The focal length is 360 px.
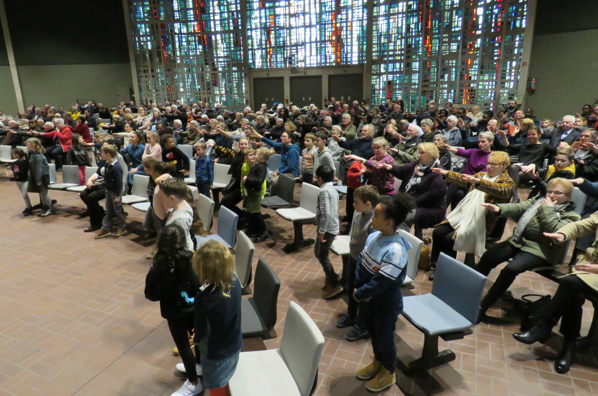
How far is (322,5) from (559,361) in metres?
18.6

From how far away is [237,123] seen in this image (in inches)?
462

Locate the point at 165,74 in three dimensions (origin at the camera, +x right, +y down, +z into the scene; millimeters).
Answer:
(-7744, -7189, 21016)

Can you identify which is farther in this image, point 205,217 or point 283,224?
point 283,224

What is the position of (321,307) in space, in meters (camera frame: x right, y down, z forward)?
(0.25, 1.24, 4.11)

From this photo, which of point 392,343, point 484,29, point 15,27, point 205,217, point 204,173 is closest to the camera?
point 392,343

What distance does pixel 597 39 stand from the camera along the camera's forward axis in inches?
520

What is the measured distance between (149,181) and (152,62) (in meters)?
17.7

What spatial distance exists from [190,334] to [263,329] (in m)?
0.67

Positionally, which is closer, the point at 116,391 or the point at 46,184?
the point at 116,391

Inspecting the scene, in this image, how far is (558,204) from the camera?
3.55 m

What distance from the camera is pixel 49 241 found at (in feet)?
20.1

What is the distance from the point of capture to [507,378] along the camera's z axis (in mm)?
3029

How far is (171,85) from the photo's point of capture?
21.0 metres

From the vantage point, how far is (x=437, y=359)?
3.17 metres

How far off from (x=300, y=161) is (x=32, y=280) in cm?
477

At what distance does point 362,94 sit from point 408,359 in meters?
17.1

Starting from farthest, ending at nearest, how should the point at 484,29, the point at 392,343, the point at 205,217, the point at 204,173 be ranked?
the point at 484,29 → the point at 204,173 → the point at 205,217 → the point at 392,343

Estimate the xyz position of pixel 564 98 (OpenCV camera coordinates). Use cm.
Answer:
(1042, -391, 1424)

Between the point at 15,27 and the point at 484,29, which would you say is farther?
the point at 15,27

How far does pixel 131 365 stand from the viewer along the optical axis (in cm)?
330

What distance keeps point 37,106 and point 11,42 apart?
3503 millimetres

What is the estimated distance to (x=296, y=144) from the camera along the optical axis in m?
7.34
